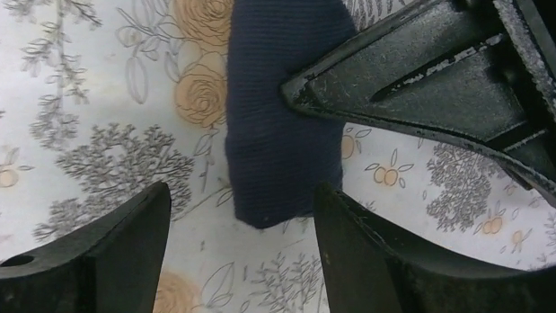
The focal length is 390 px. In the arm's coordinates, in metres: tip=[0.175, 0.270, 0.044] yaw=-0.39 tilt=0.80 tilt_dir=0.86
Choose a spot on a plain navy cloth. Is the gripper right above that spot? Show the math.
Plain navy cloth: at (290, 17)
Spot straight below the gripper: (228, 181)
Error right in the image ≈ 0.022 m
Error up in the image ≈ 0.067 m
Image right, in the arm's axes = (cos(yaw), sin(yaw)) = (cos(-0.39), sin(-0.39)) = (0.925, -0.380)
Image up, in the arm's axes = (-sin(yaw), cos(yaw)) = (0.380, 0.925)
Move = error right × image right + error up × image up = 0.022 × (0.925, -0.380) + 0.067 × (0.380, 0.925) = (0.046, 0.054) m
Goal = tip + move = (0.175, 0.270) + (0.046, 0.054) = (0.221, 0.324) m
Length of the move = √(0.046² + 0.054²) = 0.071 m
Lined up (within 0.02 m)? 0.071 ≥ 0.02, so no
